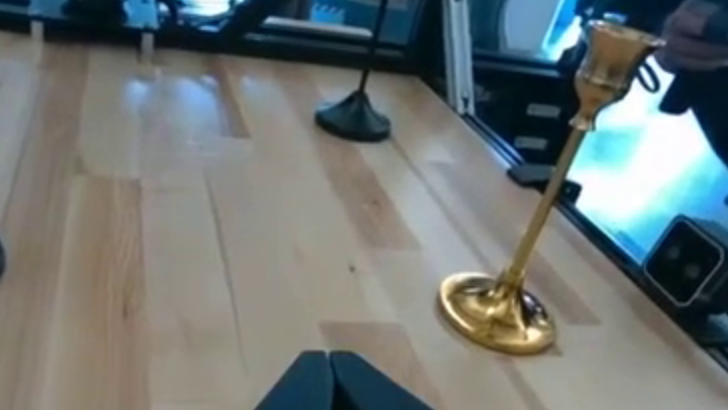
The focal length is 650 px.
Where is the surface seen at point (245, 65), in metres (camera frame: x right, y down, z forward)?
(-0.130, -0.151, 0.708)

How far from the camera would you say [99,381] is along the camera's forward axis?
0.268 m

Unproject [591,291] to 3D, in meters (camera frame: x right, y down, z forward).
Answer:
(0.147, 0.057, 0.444)

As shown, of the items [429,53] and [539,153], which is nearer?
[429,53]

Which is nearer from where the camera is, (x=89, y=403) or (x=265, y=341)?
(x=89, y=403)

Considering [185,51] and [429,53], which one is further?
[429,53]

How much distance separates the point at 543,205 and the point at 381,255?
11.2 cm

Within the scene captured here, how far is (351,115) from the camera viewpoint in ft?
1.941

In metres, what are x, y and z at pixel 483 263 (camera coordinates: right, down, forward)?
(0.077, 0.039, 0.443)

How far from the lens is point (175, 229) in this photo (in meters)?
0.390

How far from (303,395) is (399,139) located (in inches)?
21.14

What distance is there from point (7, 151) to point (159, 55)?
27.6 cm

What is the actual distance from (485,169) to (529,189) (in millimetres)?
43

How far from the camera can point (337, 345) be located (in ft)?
1.086

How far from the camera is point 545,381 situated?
34.9 cm

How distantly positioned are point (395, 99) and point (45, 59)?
13.95 inches

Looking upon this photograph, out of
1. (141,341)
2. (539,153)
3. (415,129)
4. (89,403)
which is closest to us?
(89,403)

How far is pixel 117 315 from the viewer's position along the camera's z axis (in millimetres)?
308

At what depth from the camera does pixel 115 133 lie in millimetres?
487

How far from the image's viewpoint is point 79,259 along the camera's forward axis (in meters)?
0.340

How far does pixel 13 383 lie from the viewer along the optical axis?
0.253 metres

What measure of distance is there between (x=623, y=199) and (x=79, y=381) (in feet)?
1.494

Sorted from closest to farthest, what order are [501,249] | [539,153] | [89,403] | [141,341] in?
[89,403] → [141,341] → [501,249] → [539,153]
